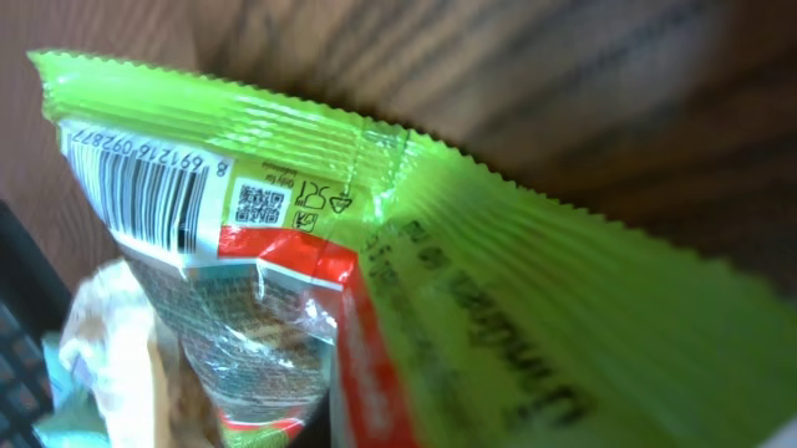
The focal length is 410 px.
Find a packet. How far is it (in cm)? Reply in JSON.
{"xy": [353, 278], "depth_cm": 8.0}
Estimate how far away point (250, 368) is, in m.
0.098
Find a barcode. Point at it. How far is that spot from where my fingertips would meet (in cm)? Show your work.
Where the fingertips would meet: pixel (394, 370), depth ≈ 9.5 cm
Barcode: pixel (145, 193), depth ≈ 7.8 cm
Ahead = object depth - fingertip depth = 7.8 - 9.5 = -1.7 cm
Right of the fingertips ≈ -4.8 cm
Down from the fingertips ≈ -4.0 cm
Distance = sqrt(ahead^2 + right^2 + down^2) = sqrt((-1.7)^2 + (-4.8)^2 + (-4.0)^2) = 6.5 cm
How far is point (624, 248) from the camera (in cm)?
6.0
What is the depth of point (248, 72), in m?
0.098
